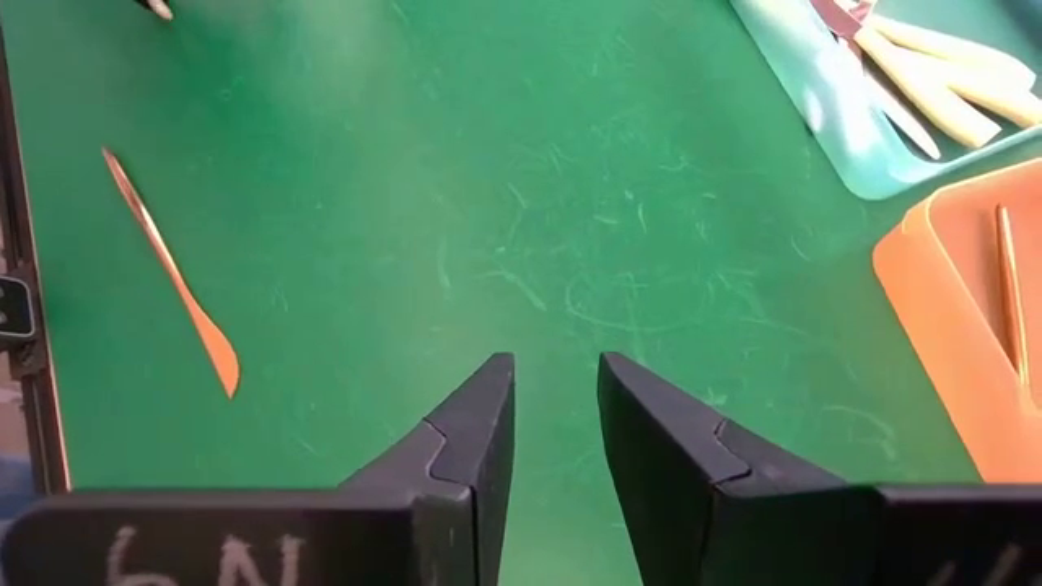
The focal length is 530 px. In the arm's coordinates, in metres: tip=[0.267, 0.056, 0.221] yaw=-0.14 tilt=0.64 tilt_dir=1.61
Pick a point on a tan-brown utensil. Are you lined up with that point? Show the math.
Tan-brown utensil: pixel (215, 341)
Spot straight below the gripper: (587, 420)
Offset right in the picture ~ -0.246 m
Offset up in the picture ~ 0.052 m
Picture right, in the arm's axes = (cos(yaw), sin(yaw)) = (cos(-0.14), sin(-0.14)) = (0.990, -0.140)
Picture up, in the arm's axes = (-sin(yaw), cos(yaw)) = (0.140, 0.990)
Move = offset right * picture right + offset up * picture up = -0.246 * (0.990, -0.140) + 0.052 * (0.140, 0.990) = (-0.236, 0.086) m
Target = tip + move = (0.267, 0.056) + (-0.236, 0.086) = (0.031, 0.142) m
Distance to move = sqrt((-0.236)**2 + 0.086**2) = 0.251 m
Lined up (within 0.02 m)? 0.251 >= 0.02, so no
